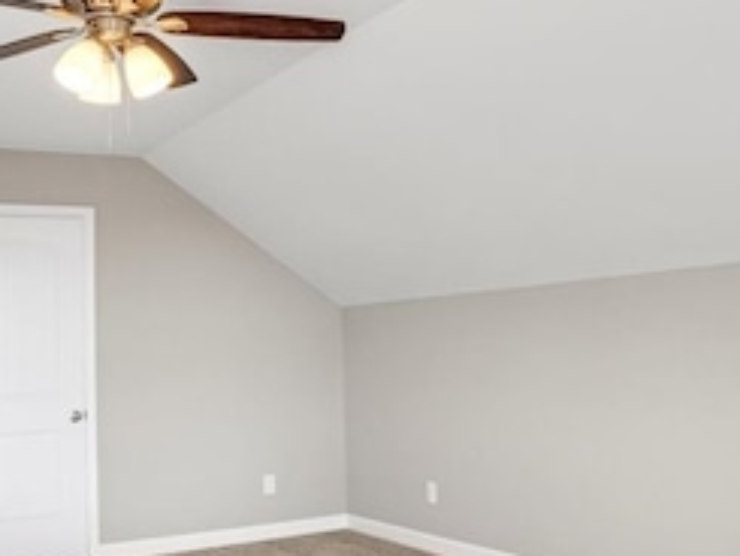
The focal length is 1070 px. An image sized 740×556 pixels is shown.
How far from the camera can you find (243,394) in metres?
6.69

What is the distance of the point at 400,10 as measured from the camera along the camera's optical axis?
3904 mm

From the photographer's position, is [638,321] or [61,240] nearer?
[638,321]

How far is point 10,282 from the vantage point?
6.09 meters

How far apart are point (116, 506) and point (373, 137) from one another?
112 inches

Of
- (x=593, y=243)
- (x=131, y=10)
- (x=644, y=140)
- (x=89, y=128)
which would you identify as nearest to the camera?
(x=131, y=10)

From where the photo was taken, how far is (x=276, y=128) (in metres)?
5.25

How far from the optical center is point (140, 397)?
20.9 ft

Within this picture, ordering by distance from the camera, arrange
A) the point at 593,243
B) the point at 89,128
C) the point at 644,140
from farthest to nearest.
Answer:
the point at 89,128, the point at 593,243, the point at 644,140

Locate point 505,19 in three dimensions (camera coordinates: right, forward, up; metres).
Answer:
(0.46, 3.68, 0.87)

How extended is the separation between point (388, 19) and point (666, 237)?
4.89 feet

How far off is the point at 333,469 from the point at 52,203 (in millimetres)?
2439

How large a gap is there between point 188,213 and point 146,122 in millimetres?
1078

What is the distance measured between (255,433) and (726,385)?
10.6 ft

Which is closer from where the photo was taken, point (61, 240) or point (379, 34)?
point (379, 34)

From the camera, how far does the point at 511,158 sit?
4479 mm

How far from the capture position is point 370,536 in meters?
6.64

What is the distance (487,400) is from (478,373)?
169 millimetres

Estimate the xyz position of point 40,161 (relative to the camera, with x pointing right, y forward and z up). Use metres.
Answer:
(-1.91, 6.23, 0.67)

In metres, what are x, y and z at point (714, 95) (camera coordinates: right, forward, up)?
(1.14, 3.56, 0.60)

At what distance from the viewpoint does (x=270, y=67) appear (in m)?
4.63

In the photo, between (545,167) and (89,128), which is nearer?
(545,167)

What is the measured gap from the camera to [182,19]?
3.18m
